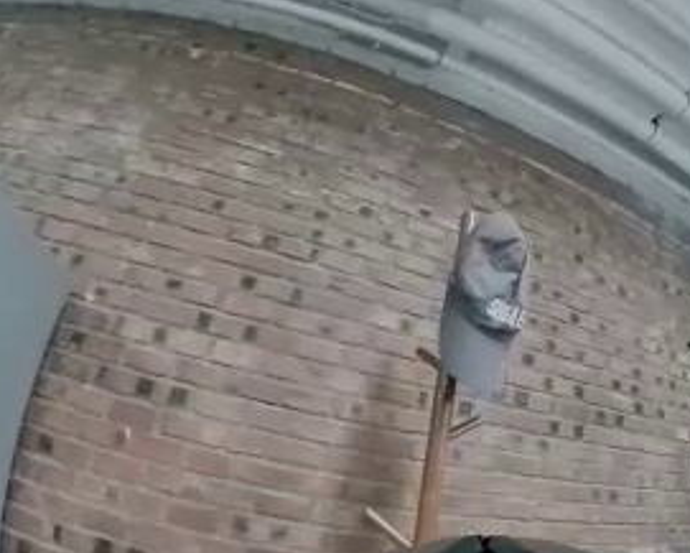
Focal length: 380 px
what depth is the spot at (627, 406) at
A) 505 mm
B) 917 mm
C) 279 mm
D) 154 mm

B

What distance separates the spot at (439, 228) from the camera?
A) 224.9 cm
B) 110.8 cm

B

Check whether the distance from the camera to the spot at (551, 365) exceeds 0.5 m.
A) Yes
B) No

A

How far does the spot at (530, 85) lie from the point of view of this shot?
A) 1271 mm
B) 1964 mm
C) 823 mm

A

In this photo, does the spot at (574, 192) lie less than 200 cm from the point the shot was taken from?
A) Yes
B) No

A

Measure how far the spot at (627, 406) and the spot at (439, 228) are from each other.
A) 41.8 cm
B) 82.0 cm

B

